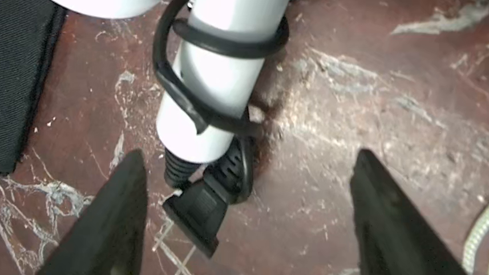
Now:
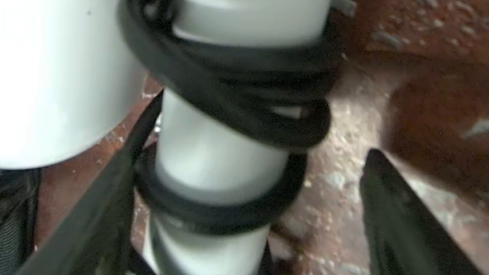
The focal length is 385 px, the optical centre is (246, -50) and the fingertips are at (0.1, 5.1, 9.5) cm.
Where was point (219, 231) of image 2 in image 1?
[235, 56]
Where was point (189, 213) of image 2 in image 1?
[215, 42]
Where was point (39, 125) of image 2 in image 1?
out of view
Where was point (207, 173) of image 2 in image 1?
[231, 20]
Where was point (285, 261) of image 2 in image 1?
[256, 123]
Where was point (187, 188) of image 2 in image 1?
[215, 29]
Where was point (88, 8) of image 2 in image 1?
out of view
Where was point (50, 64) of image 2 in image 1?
out of view
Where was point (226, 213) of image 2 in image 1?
[240, 45]
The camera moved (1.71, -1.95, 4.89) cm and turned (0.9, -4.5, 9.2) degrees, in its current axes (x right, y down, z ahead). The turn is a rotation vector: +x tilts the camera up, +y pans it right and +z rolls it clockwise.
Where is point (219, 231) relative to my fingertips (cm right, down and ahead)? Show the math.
In image 1: (235, 56)
Lens distortion: small
Corrected for the turn = (235, 56) rotated by (-0.9, 4.5, -9.2) degrees = (283, 61)
Disparity in y = 61 − 231 = -170 px
Pixels from centre = 61 − (-50) = 111 px
Depth = (focal length × move down − pixels from centre × move ahead) / disparity = (385 × (-1.95) − 111 × 4.89) / (-170) = (-750.75 − 542.79) / (-170) = -1293.54 / (-170) = 7.6 cm
Right of the camera ≈ -0.5 cm
Down from the camera ≈ 5.2 cm
From the fingertips = (right, down, depth) − fingertips = (-0.5, 5.2, 7.6) − (0.1, 5.1, 9.5) = (-0.6, 0.1, -1.9) cm
Between the fingers? yes
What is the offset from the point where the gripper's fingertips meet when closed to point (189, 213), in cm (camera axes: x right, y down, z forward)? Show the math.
In image 1: (215, 42)
Lens distortion: small
Corrected for the turn = (215, 42) rotated by (-0.9, 4.5, -9.2) degrees = (261, 50)
Disparity in y = 50 − 213 = -163 px
Pixels from centre = 50 − (-50) = 100 px
Depth = (focal length × move down − pixels from centre × move ahead) / disparity = (385 × (-1.95) − 100 × 4.89) / (-163) = (-750.75 − 489) / (-163) = -1239.75 / (-163) = 7.6 cm
Right of the camera ≈ -1.1 cm
Down from the camera ≈ 4.9 cm
From the fingertips = (right, down, depth) − fingertips = (-1.1, 4.9, 7.6) − (0.1, 5.1, 9.5) = (-1.2, -0.2, -1.9) cm
Between the fingers? maybe
